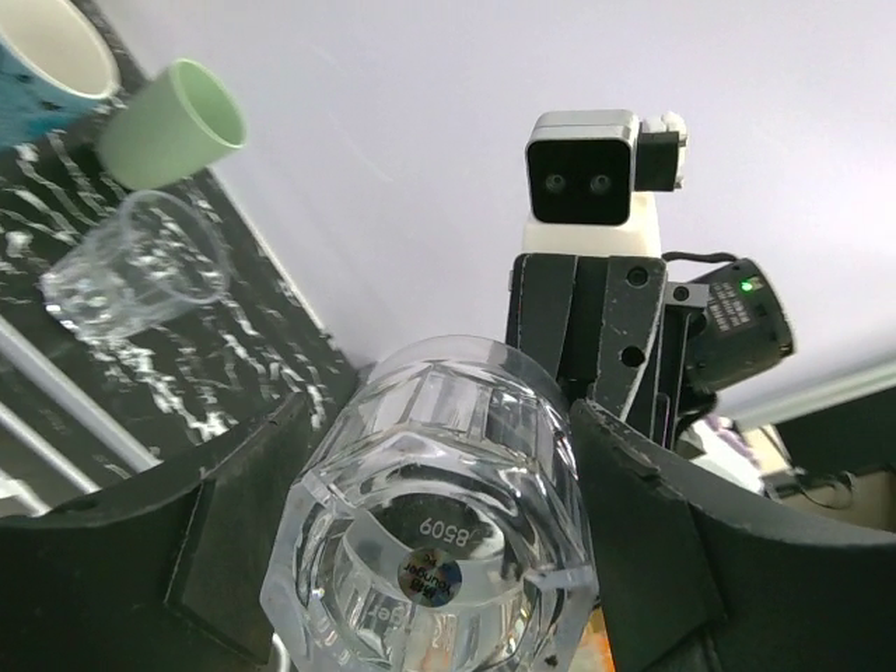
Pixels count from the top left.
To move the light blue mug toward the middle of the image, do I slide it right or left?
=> right
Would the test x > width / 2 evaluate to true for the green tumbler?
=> no
